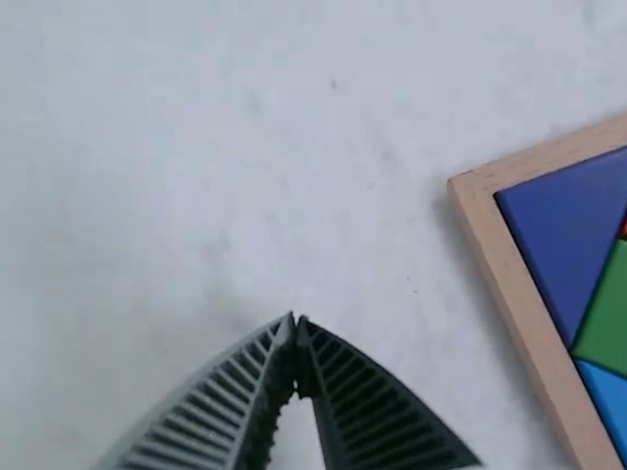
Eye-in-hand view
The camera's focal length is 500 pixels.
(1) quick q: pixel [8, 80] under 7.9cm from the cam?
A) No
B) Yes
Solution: A
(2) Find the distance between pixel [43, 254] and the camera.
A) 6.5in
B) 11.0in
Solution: A
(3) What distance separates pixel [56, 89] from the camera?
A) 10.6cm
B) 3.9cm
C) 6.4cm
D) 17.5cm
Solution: D
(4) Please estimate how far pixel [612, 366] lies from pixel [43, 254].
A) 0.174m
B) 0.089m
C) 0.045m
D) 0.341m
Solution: A
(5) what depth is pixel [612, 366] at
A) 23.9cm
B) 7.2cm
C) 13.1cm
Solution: C
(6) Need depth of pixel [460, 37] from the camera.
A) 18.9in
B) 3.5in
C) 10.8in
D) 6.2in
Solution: D
